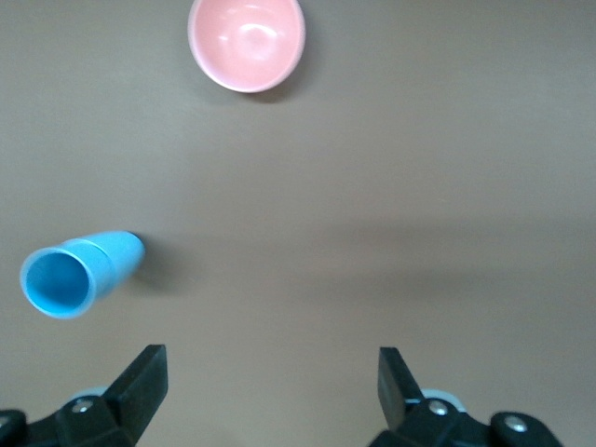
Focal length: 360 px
How far from the camera would you say point <69, 81> is?
Answer: Approximately 498 millimetres
point <408, 196> further than 1000 millimetres from cam
Answer: No
How much distance separates the camera from point <155, 85>?
Answer: Approximately 495 millimetres
Would you say point <331, 115> sits under 970 millimetres away from the camera?
Answer: Yes
Camera-to-point <88, 22> range?
Answer: Approximately 481 millimetres
From the camera, how far is point <520, 123>?
Answer: Approximately 487 millimetres
Depth of point <213, 251> from the viewer?
Answer: Approximately 540 millimetres
